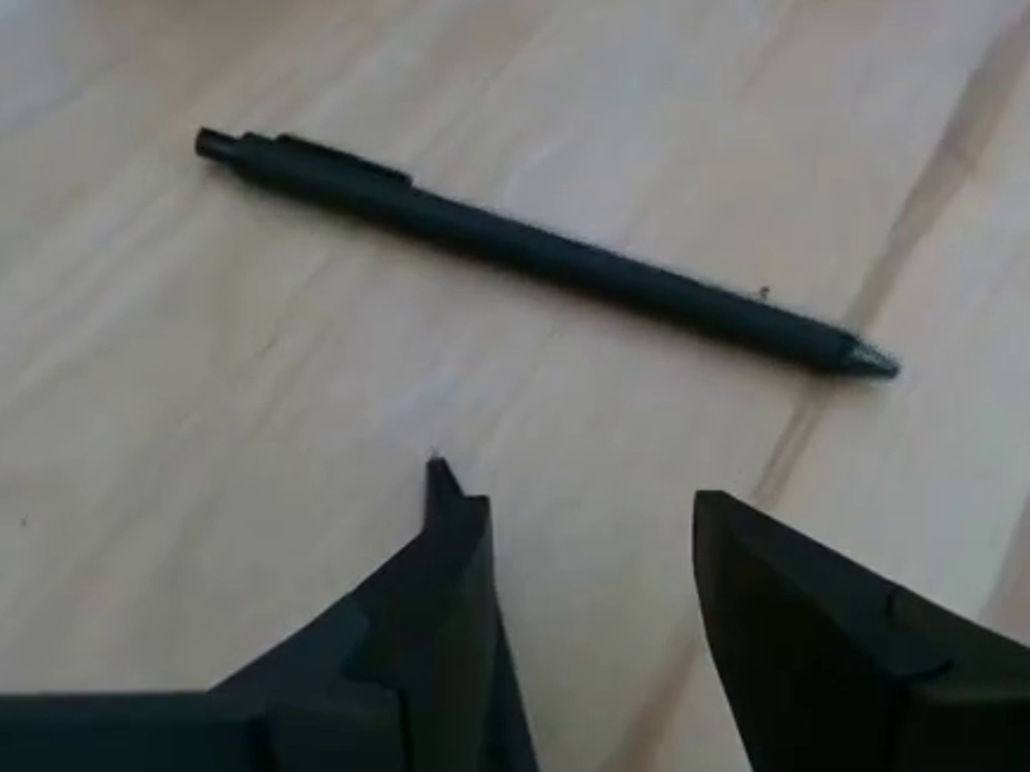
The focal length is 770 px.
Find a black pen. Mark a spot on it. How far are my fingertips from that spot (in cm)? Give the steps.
Where the fingertips would meet: at (586, 518), depth ≈ 11.0 cm
Black pen: at (545, 252), depth ≈ 15.1 cm
Forward = object depth − fingertip depth = 15.1 − 11.0 = 4.1 cm
Right of the fingertips ≈ -0.4 cm
Down from the fingertips ≈ -4.5 cm
Total distance = √(forward² + right² + down²) = √(4.1² + (-0.4)² + (-4.5)²) = 6.1 cm
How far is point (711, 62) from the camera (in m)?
0.180
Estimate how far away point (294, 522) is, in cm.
13.2
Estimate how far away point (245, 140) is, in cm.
15.2
